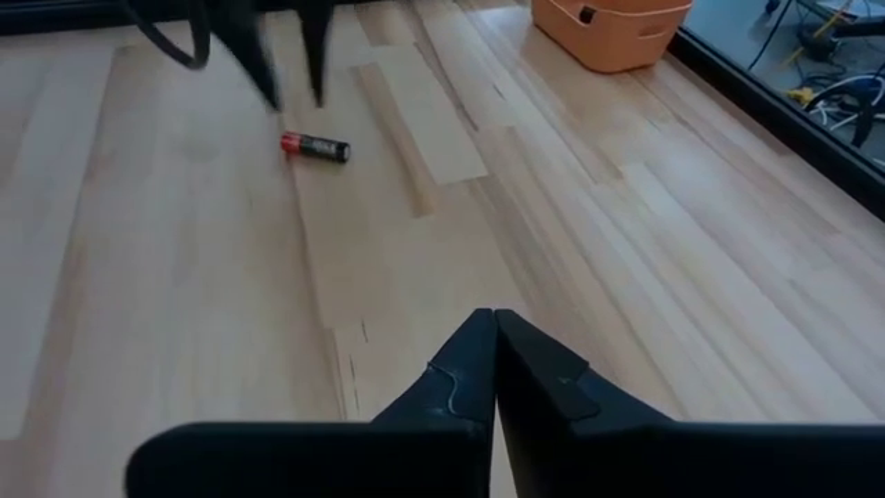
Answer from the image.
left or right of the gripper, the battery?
left
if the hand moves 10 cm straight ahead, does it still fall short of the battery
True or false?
true
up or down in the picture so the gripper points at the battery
up
